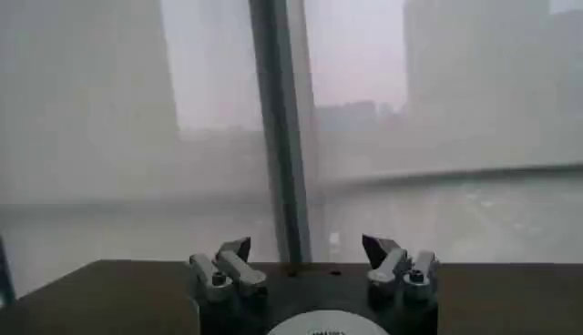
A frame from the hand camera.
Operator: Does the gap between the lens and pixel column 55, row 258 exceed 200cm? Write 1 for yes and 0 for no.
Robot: 0
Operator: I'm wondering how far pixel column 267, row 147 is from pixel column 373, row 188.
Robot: I get 31.3cm.
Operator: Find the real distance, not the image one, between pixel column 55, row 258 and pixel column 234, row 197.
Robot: About 72.6cm, straight-line.
